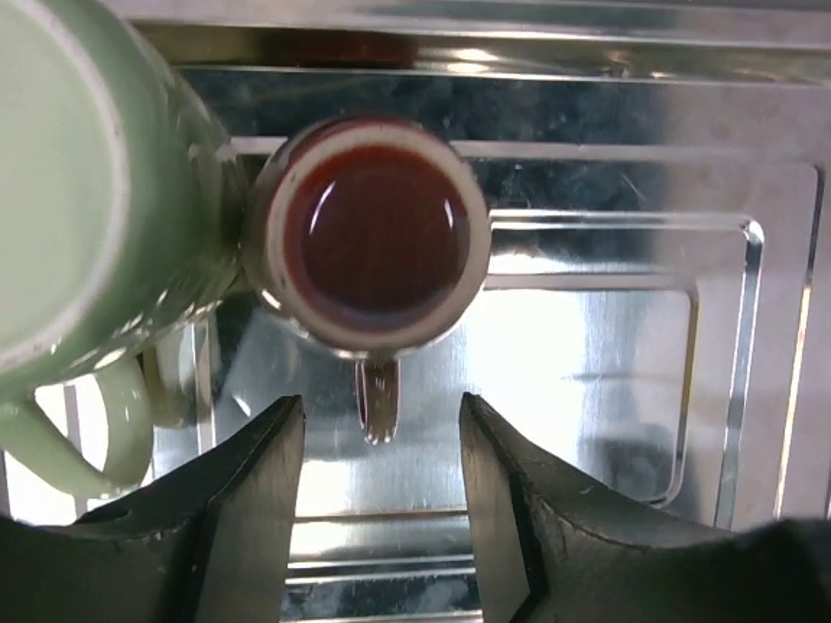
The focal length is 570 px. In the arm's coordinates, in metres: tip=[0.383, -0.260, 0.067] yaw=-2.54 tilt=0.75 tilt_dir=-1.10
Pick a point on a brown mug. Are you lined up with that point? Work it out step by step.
Brown mug: pixel (376, 229)
Spot straight below the gripper: (375, 401)
Gap right in the picture ≈ -0.005 m
Gap up in the picture ≈ 0.044 m
Picture right, in the arm's axes = (cos(yaw), sin(yaw)) = (cos(-2.54), sin(-2.54)) = (-0.824, -0.566)
Picture up, in the arm's axes = (-sin(yaw), cos(yaw)) = (0.566, -0.824)
Move = gap right × picture right + gap up × picture up = -0.005 × (-0.824, -0.566) + 0.044 × (0.566, -0.824) = (0.029, -0.033) m
Target = tip + move = (0.383, -0.260) + (0.029, -0.033) = (0.412, -0.293) m
Distance to move = √(0.029² + (-0.033)²) = 0.044 m
Lined up (within 0.02 m)? 0.044 ≥ 0.02, so no
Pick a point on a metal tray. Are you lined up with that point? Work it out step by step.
Metal tray: pixel (600, 353)
Spot straight below the gripper: (375, 401)
Gap right in the picture ≈ 0.085 m
Gap up in the picture ≈ 0.006 m
Picture right, in the arm's axes = (cos(yaw), sin(yaw)) = (cos(-2.54), sin(-2.54)) = (-0.824, -0.566)
Picture up, in the arm's axes = (-sin(yaw), cos(yaw)) = (0.566, -0.824)
Move = gap right × picture right + gap up × picture up = 0.085 × (-0.824, -0.566) + 0.006 × (0.566, -0.824) = (-0.067, -0.053) m
Target = tip + move = (0.383, -0.260) + (-0.067, -0.053) = (0.316, -0.313) m
Distance to move = √((-0.067)² + (-0.053)²) = 0.085 m
Lined up (within 0.02 m)? 0.085 ≥ 0.02, so no
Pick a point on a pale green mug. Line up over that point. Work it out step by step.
Pale green mug: pixel (7, 179)
Spot straight below the gripper: (375, 401)
Gap right in the picture ≈ -0.066 m
Gap up in the picture ≈ 0.052 m
Picture right, in the arm's axes = (cos(yaw), sin(yaw)) = (cos(-2.54), sin(-2.54)) = (-0.824, -0.566)
Picture up, in the arm's axes = (-sin(yaw), cos(yaw)) = (0.566, -0.824)
Move = gap right × picture right + gap up × picture up = -0.066 × (-0.824, -0.566) + 0.052 × (0.566, -0.824) = (0.084, -0.005) m
Target = tip + move = (0.383, -0.260) + (0.084, -0.005) = (0.467, -0.265) m
Distance to move = √(0.084² + (-0.005)²) = 0.084 m
Lined up before the move (within 0.02 m)? 0.084 ≥ 0.02, so no
